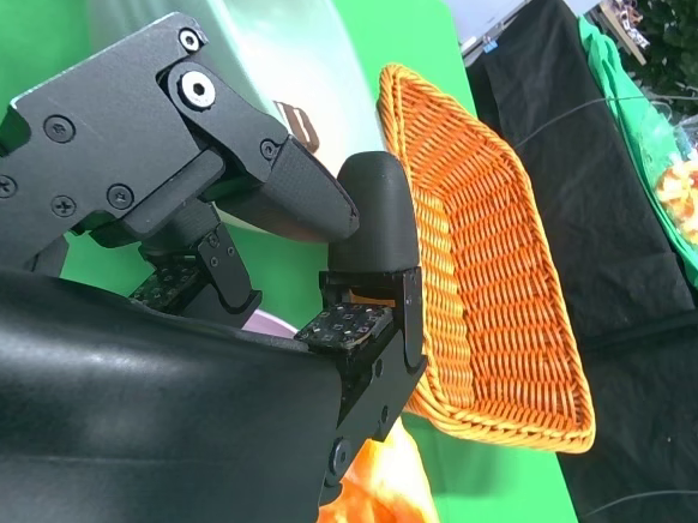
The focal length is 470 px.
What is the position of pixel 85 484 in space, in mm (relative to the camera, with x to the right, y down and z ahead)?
(-37, 31, 63)

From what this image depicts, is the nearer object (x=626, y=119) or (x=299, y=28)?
(x=299, y=28)

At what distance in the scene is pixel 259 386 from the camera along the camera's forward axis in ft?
0.28

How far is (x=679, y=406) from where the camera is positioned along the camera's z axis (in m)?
0.70

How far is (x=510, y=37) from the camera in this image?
107.3 cm

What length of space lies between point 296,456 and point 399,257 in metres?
0.08

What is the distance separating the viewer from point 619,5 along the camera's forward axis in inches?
97.19

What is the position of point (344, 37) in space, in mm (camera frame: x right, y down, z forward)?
(-3, -155, 324)

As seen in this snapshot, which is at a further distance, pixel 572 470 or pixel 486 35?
pixel 486 35

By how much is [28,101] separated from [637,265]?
89.8 cm

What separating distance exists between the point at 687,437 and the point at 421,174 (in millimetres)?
582

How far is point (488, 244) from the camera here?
1.474ft

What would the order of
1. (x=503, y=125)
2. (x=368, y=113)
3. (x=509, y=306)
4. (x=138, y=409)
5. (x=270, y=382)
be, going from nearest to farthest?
(x=138, y=409)
(x=270, y=382)
(x=368, y=113)
(x=509, y=306)
(x=503, y=125)

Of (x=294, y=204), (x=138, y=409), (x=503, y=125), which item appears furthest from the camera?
(x=503, y=125)

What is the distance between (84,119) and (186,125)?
22mm

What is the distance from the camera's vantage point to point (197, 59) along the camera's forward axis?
0.330ft

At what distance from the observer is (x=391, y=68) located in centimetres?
36.0

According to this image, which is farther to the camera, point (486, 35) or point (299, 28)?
point (486, 35)

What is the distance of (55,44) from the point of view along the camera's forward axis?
0.28m

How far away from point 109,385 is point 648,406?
85.4 centimetres

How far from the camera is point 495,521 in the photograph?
1.176ft

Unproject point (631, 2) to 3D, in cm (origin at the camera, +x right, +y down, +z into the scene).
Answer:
(156.6, -143.5, 260.5)

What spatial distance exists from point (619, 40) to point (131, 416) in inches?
120.53
